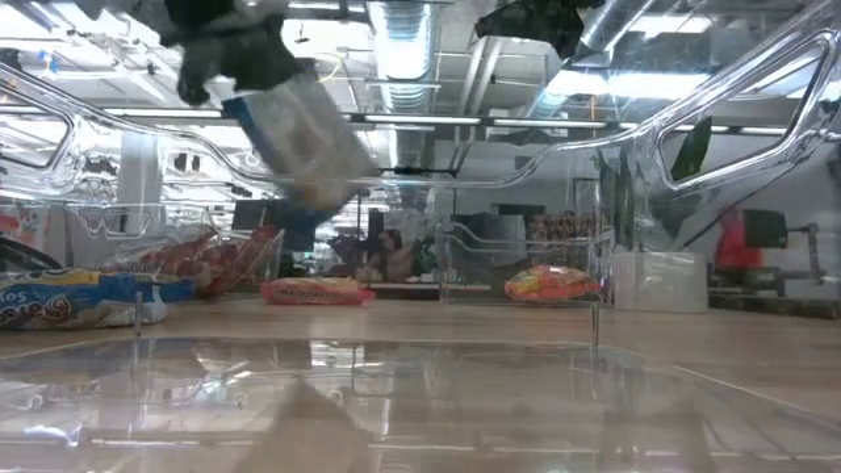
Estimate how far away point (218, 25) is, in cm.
38.4
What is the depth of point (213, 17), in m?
0.380
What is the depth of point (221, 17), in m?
0.379
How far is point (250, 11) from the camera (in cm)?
45.2
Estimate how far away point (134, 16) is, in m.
0.391
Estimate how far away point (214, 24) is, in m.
0.383
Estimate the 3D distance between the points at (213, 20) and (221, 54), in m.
0.062
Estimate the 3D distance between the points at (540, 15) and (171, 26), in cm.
33.4
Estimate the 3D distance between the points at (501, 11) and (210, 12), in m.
0.257
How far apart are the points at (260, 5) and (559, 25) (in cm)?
30.5
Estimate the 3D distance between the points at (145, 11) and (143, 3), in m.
0.007
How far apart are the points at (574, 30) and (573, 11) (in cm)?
2.0
